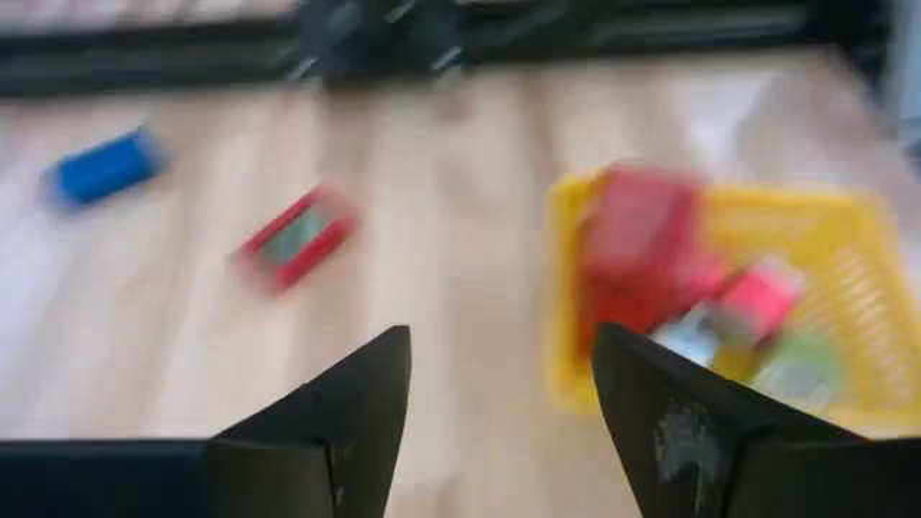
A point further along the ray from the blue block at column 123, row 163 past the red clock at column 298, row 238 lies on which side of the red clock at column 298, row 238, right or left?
right

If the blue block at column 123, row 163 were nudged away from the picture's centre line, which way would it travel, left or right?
left

